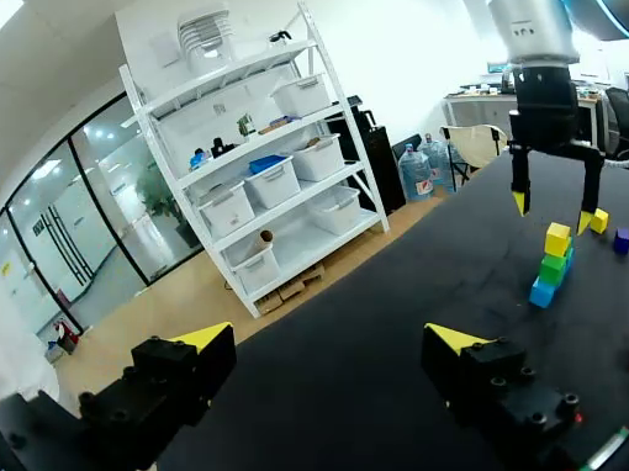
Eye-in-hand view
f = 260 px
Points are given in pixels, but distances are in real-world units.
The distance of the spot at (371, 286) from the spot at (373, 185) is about 1.39 m.
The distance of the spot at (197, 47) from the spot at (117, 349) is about 2.44 m.
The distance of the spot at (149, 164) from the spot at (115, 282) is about 1.49 m.
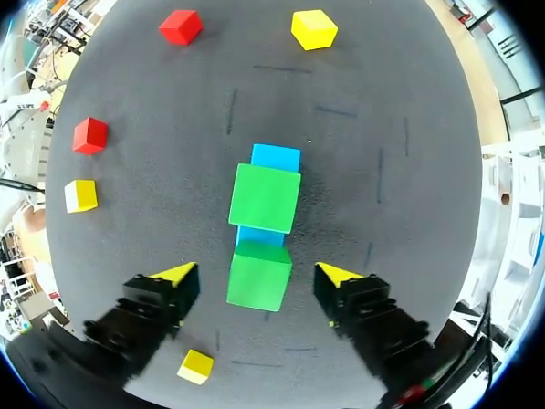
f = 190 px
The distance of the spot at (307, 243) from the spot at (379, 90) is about 0.16 m.
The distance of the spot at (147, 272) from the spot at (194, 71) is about 0.20 m.
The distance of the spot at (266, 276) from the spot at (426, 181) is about 0.18 m.
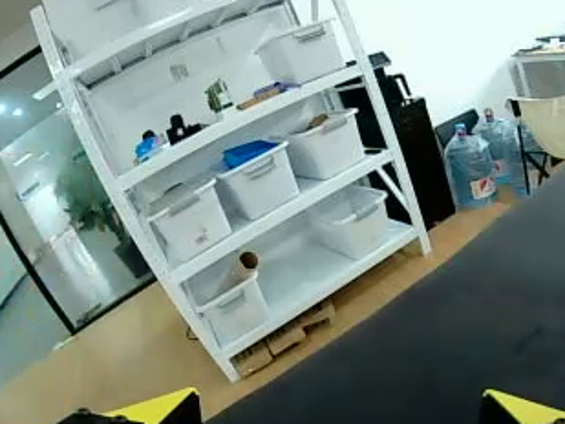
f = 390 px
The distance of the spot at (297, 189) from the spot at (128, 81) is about 0.94 m.
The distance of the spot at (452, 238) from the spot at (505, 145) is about 0.61 m.
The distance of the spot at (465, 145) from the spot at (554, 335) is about 1.82 m.
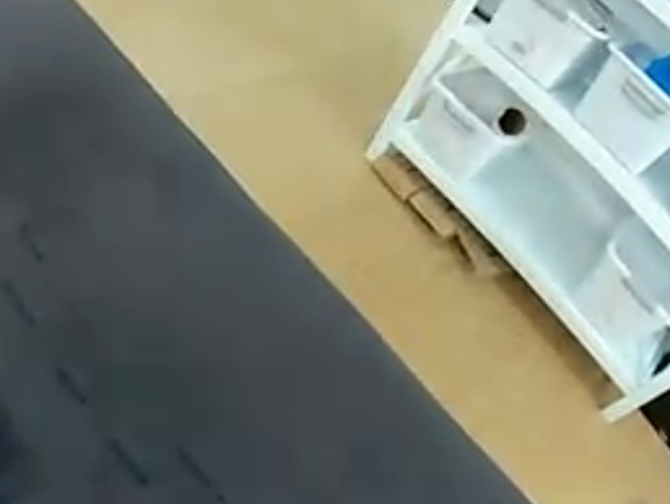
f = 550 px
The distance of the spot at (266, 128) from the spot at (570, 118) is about 0.90 m.
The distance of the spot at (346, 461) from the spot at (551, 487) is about 1.12 m.
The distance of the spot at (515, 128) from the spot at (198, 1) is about 1.47 m.
